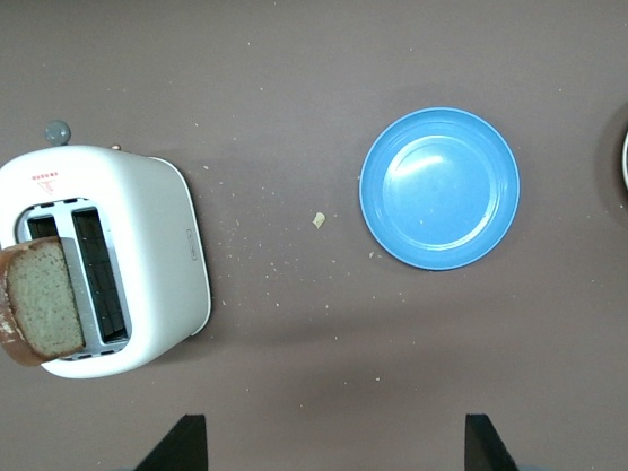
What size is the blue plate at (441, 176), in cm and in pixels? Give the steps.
Actual size ≈ 19.8 cm
Opposite edges: (367, 224), (511, 152)
Size in the image = √((511 - 367)² + (224 - 152)²) = 161 px
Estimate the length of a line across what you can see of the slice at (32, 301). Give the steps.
Actual size ≈ 10.1 cm
Opposite edges: (20, 244), (46, 361)
Size in the image = √((46 - 20)² + (361 - 244)²) = 120 px
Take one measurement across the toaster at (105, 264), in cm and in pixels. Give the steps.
Actual size ≈ 21.4 cm
Opposite edges: (79, 146), (129, 369)
Size in the image = √((129 - 79)² + (369 - 146)²) = 229 px
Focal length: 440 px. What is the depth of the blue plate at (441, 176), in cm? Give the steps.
Distance = focal length × actual size / size in the image = 440 × 19.8 / 161 = 54.1 cm
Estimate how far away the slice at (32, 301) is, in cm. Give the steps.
Distance = focal length × actual size / size in the image = 440 × 10.1 / 120 = 37.0 cm
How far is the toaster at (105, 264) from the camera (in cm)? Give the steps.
Distance = focal length × actual size / size in the image = 440 × 21.4 / 229 = 41.1 cm
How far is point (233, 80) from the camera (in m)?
0.55
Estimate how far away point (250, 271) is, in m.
0.57
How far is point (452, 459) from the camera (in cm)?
60.2
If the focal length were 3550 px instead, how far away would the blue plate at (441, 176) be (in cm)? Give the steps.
Distance = focal length × actual size / size in the image = 3550 × 19.8 / 161 = 436.6 cm
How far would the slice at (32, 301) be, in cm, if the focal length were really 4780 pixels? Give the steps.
Distance = focal length × actual size / size in the image = 4780 × 10.1 / 120 = 402.3 cm
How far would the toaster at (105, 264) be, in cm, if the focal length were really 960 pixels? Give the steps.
Distance = focal length × actual size / size in the image = 960 × 21.4 / 229 = 89.7 cm
